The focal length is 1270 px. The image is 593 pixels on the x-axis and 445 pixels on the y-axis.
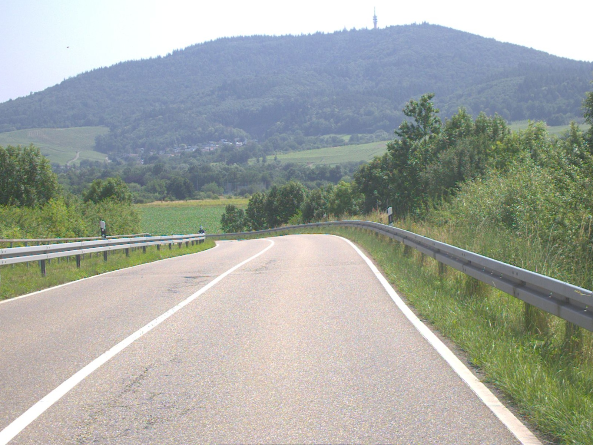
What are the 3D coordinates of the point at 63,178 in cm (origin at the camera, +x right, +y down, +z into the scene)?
(-1104, -205, 6022)

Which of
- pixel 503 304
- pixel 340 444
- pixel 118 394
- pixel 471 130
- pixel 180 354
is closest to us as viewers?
pixel 340 444

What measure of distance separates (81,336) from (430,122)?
4791 centimetres

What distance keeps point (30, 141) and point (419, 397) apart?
5347 cm

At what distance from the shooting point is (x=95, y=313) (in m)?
17.0

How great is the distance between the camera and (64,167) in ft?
200

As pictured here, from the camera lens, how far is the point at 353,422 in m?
8.07

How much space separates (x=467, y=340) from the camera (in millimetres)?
12218

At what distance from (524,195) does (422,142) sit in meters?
31.0

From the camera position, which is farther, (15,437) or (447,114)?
(447,114)

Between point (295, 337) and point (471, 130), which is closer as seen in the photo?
point (295, 337)

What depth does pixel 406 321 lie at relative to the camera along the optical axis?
14.7 metres

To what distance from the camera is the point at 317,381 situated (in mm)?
9885

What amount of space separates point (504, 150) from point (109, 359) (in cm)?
3992

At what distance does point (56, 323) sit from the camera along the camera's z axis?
15.4 meters

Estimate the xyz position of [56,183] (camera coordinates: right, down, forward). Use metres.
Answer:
(-11.41, -1.86, 60.30)

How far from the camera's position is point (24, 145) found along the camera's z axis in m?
60.0

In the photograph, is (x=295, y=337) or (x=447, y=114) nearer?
(x=295, y=337)

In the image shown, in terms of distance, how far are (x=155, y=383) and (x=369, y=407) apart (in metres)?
2.00

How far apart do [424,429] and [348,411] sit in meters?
0.84

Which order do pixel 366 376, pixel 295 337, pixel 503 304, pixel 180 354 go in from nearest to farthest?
pixel 366 376, pixel 180 354, pixel 295 337, pixel 503 304

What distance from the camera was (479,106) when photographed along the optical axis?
59.7 meters

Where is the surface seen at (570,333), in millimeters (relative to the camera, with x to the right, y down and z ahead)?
(2574, 1034, 11911)
